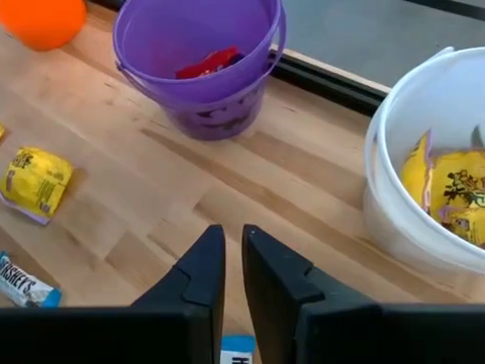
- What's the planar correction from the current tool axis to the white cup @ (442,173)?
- Right by 17.5 cm, then down by 2.8 cm.
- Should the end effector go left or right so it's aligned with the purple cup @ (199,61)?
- Left.
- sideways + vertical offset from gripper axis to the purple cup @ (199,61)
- Left by 1.8 cm, then up by 5.4 cm.
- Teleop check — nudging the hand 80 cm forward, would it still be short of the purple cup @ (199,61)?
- No.
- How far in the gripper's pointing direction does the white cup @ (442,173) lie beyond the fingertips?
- 14.7 cm.
